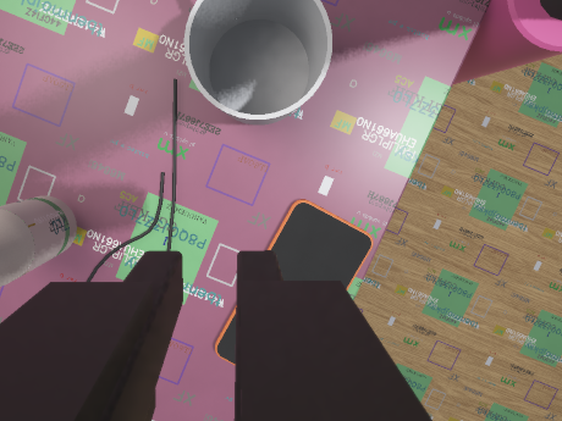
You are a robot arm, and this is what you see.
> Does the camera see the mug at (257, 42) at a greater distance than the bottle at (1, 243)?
Yes.
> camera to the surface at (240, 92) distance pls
About 36.9 centimeters.
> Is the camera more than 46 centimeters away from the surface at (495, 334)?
Yes.
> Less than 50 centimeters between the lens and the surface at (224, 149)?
Yes.
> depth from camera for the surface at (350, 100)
About 37.8 centimeters.
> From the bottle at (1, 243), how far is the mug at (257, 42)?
About 24.0 centimeters.
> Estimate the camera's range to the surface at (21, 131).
About 36.9 centimeters.
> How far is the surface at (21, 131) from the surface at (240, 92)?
About 19.0 centimeters.
